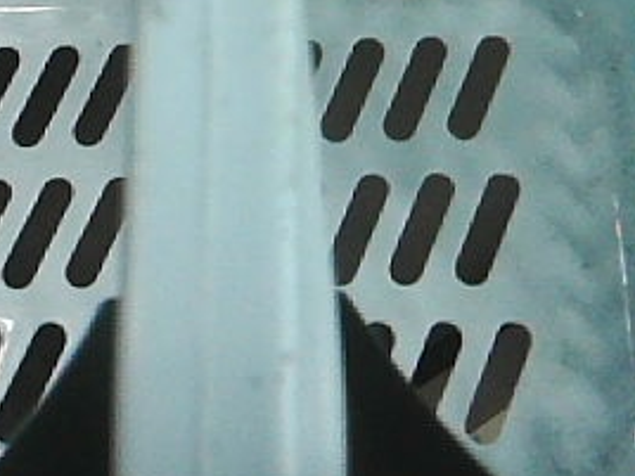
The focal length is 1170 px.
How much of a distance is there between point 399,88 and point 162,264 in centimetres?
26.3

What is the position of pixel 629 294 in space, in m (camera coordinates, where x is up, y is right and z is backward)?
(-0.014, 0.082, -0.323)

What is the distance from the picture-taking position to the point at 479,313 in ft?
1.064

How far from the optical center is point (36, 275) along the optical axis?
0.328m

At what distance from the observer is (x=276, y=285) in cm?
7.5

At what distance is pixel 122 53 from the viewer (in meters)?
0.342

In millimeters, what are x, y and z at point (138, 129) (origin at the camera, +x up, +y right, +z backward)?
(8, -13, -86)

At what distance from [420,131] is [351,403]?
0.830 ft

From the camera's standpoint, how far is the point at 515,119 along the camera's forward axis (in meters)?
0.334

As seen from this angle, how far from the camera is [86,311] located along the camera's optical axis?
12.83 inches

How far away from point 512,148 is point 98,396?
25.9 centimetres

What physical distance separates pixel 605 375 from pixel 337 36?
0.117 metres

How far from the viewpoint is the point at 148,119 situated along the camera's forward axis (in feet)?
0.284

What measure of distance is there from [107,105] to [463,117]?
103mm

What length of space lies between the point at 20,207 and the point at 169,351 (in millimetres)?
269

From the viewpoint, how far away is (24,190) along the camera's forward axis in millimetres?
333

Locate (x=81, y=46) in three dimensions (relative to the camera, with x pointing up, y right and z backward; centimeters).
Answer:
(5.6, -7.0, -34.0)

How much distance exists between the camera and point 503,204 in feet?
1.083
